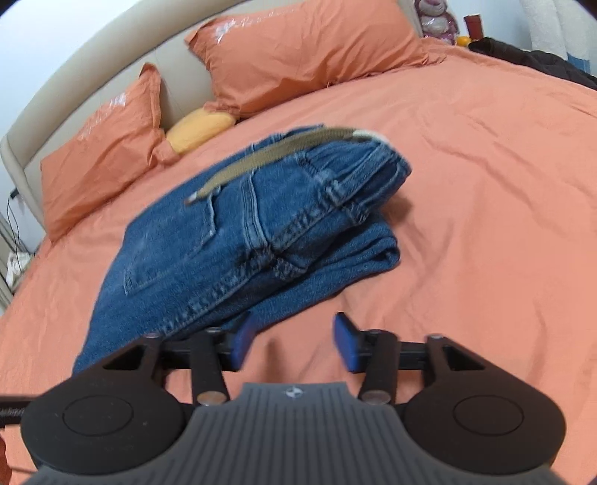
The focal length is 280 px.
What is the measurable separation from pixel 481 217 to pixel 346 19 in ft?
2.292

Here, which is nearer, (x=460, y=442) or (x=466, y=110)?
(x=460, y=442)

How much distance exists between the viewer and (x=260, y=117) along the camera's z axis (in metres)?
0.601

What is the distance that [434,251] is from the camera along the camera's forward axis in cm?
17.6

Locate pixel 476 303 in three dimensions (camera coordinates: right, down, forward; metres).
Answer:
(0.106, 0.030, 0.140)

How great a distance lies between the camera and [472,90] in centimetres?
35.3

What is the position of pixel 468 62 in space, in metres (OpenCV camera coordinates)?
(0.440, -0.505, 0.490)

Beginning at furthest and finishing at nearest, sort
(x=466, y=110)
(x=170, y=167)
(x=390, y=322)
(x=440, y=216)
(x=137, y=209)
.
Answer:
(x=170, y=167) → (x=137, y=209) → (x=466, y=110) → (x=440, y=216) → (x=390, y=322)

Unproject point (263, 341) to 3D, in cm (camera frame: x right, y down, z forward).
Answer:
(-2.5, 5.8, 17.5)

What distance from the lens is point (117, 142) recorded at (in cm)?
61.4

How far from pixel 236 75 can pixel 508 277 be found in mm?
748

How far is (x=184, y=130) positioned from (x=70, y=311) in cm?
55.5

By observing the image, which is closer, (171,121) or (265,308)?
(265,308)

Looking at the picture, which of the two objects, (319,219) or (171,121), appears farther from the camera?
(171,121)

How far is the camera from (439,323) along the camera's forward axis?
0.465ft

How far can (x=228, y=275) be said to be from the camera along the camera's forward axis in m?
0.166

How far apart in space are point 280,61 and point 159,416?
29.27 inches

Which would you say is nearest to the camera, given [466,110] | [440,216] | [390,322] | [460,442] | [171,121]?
[460,442]

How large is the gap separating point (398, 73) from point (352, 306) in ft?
2.100

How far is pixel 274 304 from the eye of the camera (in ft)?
0.587

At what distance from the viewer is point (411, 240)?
190 mm

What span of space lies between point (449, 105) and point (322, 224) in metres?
0.344

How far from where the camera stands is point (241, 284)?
6.57 inches
